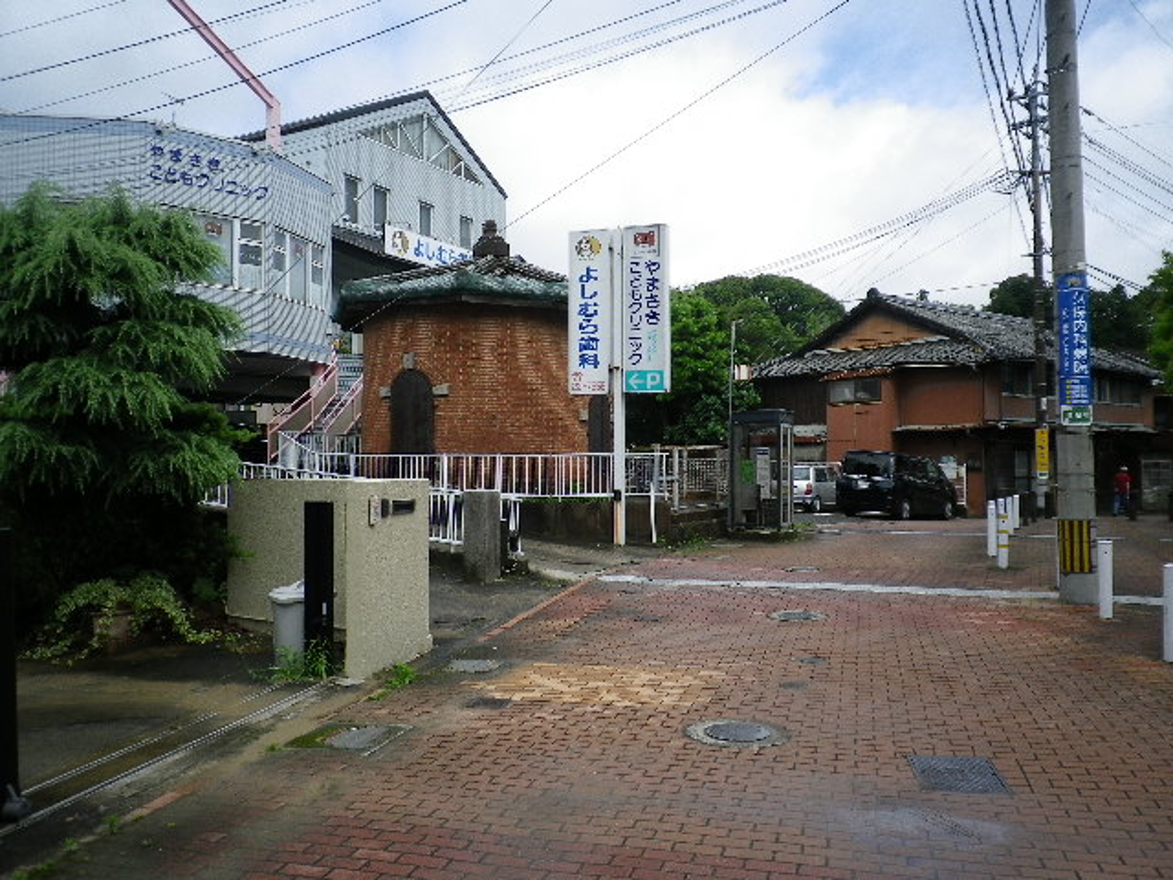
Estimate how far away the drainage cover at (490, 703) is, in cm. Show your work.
Endpoints: (468, 701), (509, 704)
True size: about 27.0 cm
Size in pixels = sqrt((509 - 468)^2 + (704 - 701)^2) = 41 px
Focal length: about 950 px
Depth = focal length * true size / size in pixels = 950 * 27.0 / 41 = 625.6 cm
